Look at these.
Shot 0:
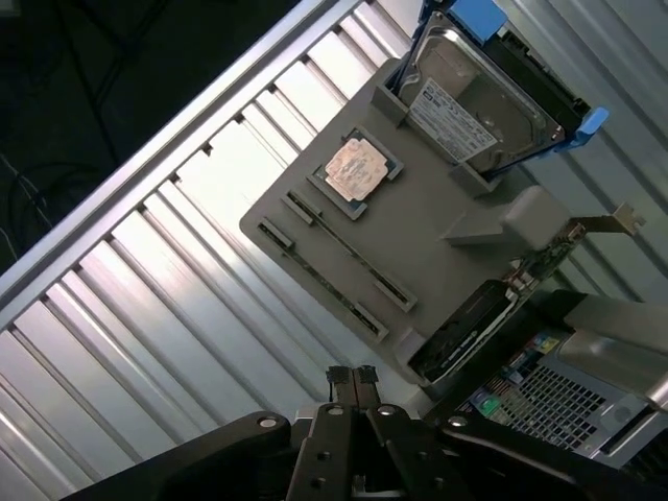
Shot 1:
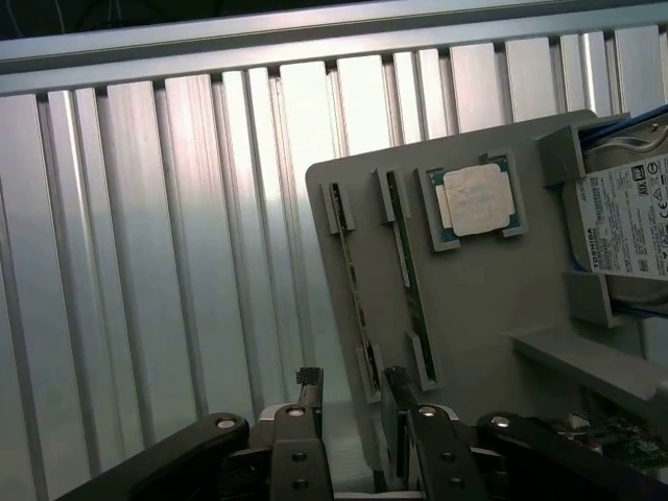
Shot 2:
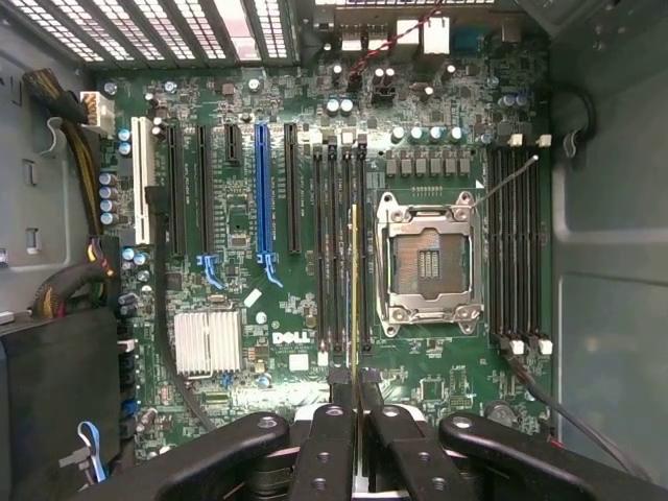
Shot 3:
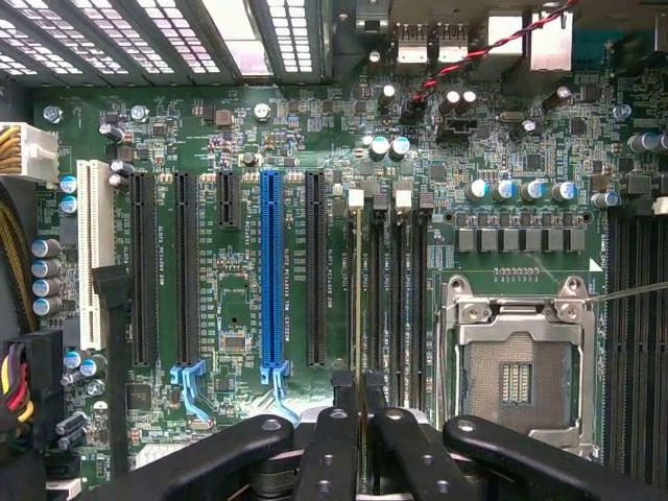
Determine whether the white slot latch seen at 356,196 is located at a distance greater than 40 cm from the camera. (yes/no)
No.
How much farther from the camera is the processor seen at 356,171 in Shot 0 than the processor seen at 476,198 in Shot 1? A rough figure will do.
8 cm.
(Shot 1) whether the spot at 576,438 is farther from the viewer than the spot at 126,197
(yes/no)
No.
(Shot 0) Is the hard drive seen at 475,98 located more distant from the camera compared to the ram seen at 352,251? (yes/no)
No.
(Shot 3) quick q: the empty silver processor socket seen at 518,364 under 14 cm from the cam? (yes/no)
No.
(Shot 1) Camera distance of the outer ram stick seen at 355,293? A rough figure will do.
Around 27 cm.
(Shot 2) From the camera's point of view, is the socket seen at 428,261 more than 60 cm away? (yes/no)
No.
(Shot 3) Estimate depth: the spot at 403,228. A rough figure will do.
Around 19 cm.
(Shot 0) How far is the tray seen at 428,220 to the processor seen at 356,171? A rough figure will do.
Around 8 cm.
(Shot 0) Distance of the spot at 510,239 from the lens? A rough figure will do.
Around 25 cm.
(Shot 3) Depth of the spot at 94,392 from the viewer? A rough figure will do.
Around 20 cm.
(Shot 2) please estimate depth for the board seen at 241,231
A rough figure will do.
Around 29 cm.
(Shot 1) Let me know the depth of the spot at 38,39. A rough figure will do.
Around 28 cm.
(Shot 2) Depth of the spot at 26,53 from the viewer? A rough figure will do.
Around 23 cm.
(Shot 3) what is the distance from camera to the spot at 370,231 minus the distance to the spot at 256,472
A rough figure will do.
Around 10 cm.
